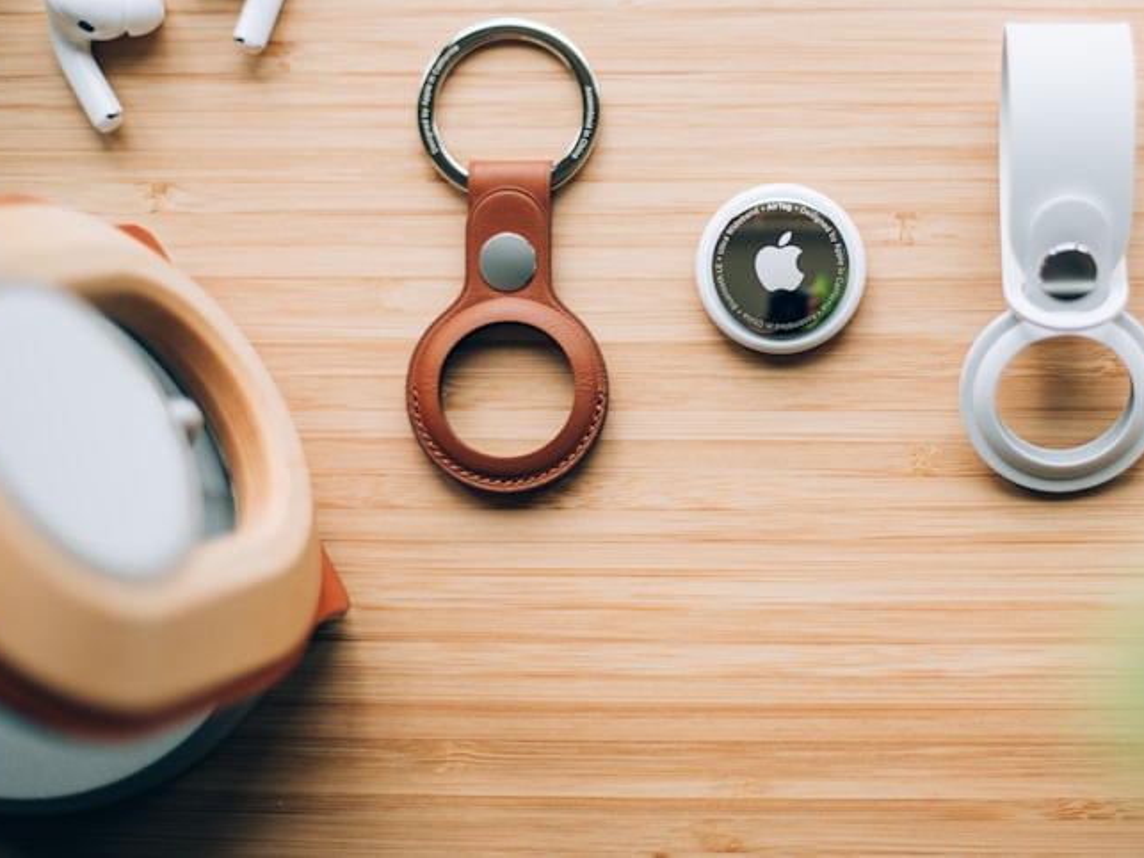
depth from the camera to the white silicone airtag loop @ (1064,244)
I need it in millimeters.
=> Somewhere near 355mm.
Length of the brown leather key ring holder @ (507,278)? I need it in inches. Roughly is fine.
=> About 4in, I think.
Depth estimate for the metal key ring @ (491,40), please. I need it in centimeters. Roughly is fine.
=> Roughly 38cm from the viewpoint.
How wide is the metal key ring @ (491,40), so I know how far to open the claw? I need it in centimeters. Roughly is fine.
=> About 4cm.
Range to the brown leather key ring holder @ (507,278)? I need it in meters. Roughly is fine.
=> About 0.37m.
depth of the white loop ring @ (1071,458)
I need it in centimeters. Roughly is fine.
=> 37cm from the camera.
